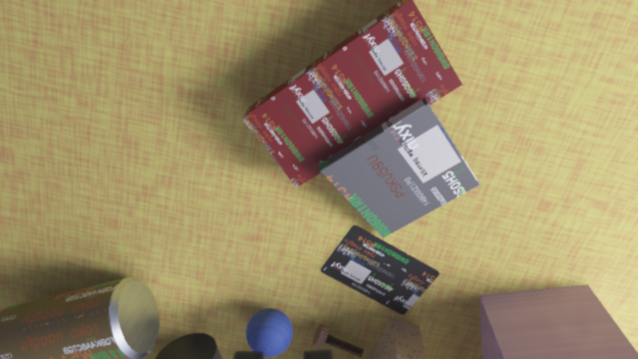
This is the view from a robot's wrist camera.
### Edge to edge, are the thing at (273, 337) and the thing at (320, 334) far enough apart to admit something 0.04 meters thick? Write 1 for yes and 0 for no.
0

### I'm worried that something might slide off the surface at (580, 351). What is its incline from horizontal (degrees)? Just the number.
90

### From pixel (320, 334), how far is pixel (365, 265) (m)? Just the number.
0.07

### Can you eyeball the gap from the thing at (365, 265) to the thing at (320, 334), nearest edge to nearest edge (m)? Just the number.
0.04

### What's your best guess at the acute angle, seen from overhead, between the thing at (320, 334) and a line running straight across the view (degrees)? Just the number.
26

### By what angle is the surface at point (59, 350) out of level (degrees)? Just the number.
13

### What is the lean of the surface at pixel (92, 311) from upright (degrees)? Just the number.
36

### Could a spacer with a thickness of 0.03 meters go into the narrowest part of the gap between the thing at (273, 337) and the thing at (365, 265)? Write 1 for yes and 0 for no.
1

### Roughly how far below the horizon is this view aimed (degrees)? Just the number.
65

